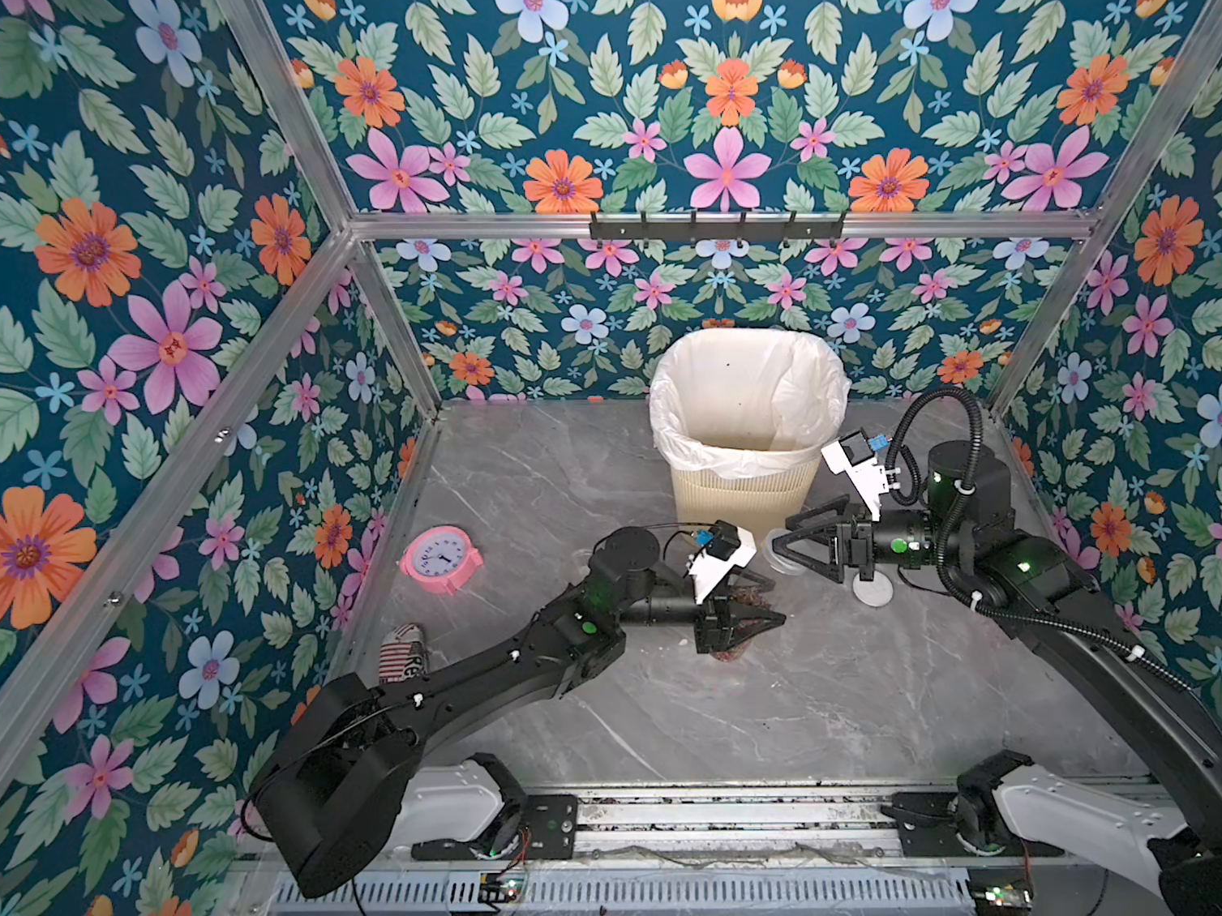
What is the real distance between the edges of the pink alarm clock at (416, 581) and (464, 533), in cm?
10.3
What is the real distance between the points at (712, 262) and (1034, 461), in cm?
73.6
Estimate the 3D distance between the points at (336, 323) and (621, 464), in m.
0.53
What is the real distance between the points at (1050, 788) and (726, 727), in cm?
39.1
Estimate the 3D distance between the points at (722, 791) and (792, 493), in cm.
41.7
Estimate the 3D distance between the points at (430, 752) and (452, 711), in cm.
3.2
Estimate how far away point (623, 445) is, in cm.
116.3
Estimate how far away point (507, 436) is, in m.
1.20
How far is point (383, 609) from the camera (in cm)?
96.0
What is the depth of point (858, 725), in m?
0.83
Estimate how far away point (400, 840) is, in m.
0.52
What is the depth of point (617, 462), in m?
1.13
